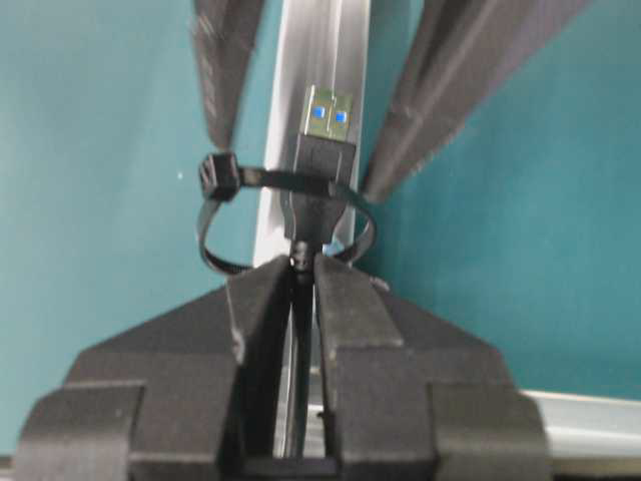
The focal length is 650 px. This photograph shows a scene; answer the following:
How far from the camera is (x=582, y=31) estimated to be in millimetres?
267

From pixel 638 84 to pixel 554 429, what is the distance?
153mm

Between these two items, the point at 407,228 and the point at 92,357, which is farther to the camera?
the point at 407,228

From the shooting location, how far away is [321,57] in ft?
0.723

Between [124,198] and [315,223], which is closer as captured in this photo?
[315,223]

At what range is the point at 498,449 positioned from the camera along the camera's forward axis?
0.065m

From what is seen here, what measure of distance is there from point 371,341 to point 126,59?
189mm

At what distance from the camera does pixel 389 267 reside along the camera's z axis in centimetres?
22.4

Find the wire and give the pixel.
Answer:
(323, 164)

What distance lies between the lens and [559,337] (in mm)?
224

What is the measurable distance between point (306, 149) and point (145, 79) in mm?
103

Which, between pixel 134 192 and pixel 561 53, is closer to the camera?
pixel 134 192

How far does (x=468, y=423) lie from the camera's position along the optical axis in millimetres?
68

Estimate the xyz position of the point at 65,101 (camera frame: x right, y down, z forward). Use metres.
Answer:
(-0.088, -0.052, 0.228)

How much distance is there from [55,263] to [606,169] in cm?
20.1

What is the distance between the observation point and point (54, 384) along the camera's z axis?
19.8 centimetres

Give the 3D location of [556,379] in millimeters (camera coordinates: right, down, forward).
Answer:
(81, 44, 219)

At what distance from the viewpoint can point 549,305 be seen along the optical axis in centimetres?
22.7
